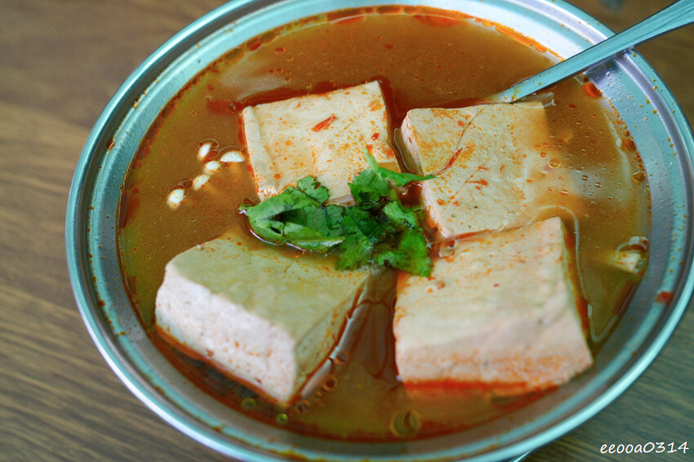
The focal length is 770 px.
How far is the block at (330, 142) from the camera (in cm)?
30.8
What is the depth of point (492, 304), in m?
0.243
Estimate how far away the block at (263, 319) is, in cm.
26.4
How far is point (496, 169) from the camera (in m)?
0.280
